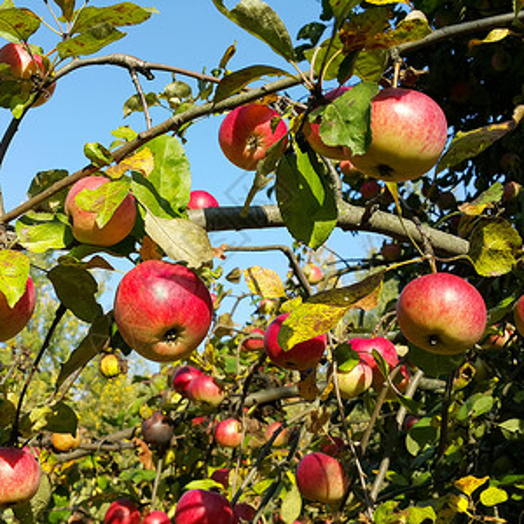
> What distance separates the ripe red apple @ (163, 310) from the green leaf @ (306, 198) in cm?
I'd say 13.4 cm.
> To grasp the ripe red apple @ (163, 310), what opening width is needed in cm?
Probably around 7.4 cm.
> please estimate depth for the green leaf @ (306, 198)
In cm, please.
Its depth is about 65.0 cm.
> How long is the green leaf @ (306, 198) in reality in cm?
7.0 cm.
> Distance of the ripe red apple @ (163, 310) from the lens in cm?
67.9 cm, roughly.
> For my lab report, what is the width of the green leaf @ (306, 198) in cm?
About 4.0 cm, judging by the image.
